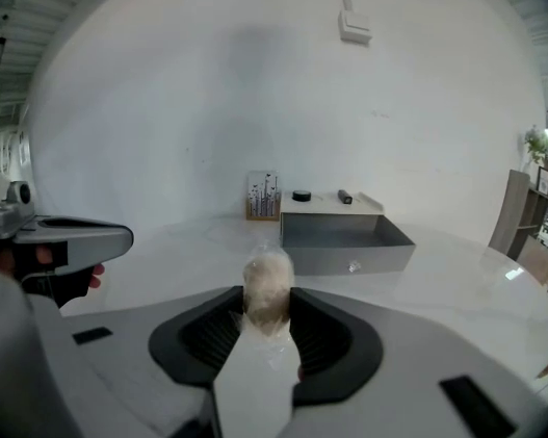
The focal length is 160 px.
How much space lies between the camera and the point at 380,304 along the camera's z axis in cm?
19.6

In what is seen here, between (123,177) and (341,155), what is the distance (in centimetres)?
82.2

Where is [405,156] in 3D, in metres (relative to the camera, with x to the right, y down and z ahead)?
(0.405, -0.184, 0.385)

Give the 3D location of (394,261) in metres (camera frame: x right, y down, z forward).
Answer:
(0.210, 0.076, 0.236)

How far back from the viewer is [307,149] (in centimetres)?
41.0

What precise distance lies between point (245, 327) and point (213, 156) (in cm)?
45.9

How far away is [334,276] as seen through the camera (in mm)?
250

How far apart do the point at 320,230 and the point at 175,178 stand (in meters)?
0.487

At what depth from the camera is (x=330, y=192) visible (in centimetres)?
45.1

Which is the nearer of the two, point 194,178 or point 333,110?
point 333,110

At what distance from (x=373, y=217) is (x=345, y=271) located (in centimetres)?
17.7

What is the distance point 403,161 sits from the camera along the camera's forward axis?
15.42 inches

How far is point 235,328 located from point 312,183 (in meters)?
0.417

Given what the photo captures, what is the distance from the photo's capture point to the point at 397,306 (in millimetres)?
188

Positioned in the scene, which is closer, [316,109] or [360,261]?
[360,261]

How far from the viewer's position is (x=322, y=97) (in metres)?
0.349

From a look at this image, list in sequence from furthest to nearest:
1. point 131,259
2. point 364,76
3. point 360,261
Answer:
1. point 364,76
2. point 131,259
3. point 360,261

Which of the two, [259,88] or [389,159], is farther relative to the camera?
[389,159]

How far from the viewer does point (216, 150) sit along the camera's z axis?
42.7cm

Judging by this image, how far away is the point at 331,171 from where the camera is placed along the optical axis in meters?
0.427

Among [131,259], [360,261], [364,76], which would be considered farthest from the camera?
[364,76]

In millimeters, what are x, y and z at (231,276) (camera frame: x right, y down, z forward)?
(-72, 98, 255)

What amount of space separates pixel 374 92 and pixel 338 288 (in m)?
0.507
